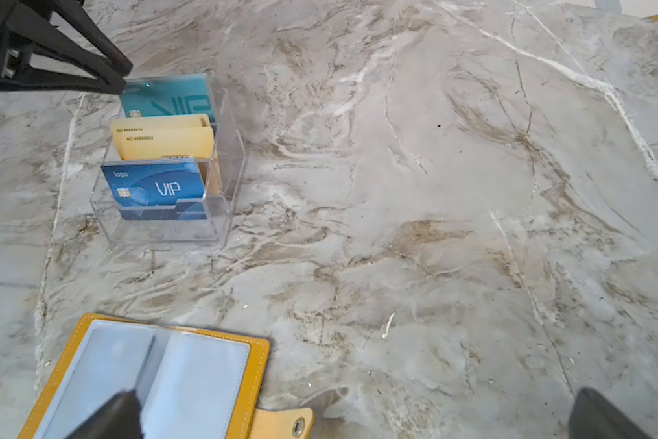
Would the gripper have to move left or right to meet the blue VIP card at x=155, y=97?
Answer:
left
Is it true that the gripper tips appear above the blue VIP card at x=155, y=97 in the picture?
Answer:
no
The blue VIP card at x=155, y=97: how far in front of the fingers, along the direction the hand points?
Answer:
~0.311 metres
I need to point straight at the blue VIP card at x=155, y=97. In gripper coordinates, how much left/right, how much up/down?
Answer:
left by 0.174 metres and down by 0.037 metres
